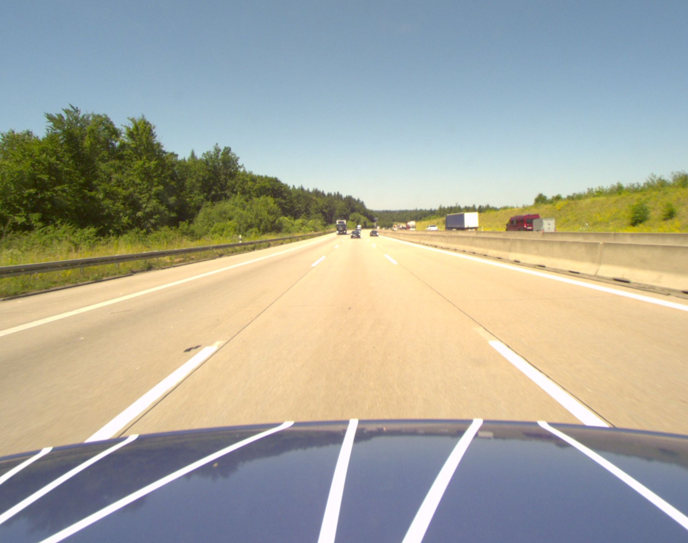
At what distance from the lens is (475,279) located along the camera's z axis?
11.4 m

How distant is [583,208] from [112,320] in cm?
6475

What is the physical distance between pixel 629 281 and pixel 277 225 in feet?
192

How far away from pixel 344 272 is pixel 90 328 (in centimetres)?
916

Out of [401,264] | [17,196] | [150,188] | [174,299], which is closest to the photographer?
[174,299]

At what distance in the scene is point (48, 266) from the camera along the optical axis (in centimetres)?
1363

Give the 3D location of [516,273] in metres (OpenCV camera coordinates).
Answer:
(5.85, 0.05, 12.31)

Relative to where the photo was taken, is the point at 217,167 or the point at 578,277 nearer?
the point at 578,277

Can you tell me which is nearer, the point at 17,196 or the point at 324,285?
the point at 324,285

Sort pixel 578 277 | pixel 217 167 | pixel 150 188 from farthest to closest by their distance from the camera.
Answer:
pixel 217 167 > pixel 150 188 > pixel 578 277

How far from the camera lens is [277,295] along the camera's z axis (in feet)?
32.5

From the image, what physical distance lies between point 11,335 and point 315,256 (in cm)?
1785

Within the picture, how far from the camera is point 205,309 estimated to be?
841cm

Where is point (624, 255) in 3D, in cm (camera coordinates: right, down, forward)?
(724, -42, 926)

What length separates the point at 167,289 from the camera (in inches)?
458

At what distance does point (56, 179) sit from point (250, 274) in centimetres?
3234

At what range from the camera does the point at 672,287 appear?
7781mm

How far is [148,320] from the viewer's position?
24.7 feet

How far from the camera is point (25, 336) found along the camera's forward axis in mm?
6693

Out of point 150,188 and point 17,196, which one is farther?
point 150,188

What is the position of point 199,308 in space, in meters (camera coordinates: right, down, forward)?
(-3.28, 0.80, 8.61)

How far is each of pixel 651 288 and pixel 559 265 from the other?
395 cm

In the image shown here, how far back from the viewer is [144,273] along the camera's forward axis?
1653 cm
